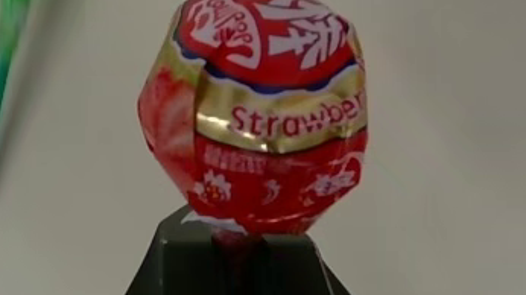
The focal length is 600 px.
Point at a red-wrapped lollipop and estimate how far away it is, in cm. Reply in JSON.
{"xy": [254, 107], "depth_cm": 7.0}
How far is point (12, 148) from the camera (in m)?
0.20
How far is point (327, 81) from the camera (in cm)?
7.1
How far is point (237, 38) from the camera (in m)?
0.07
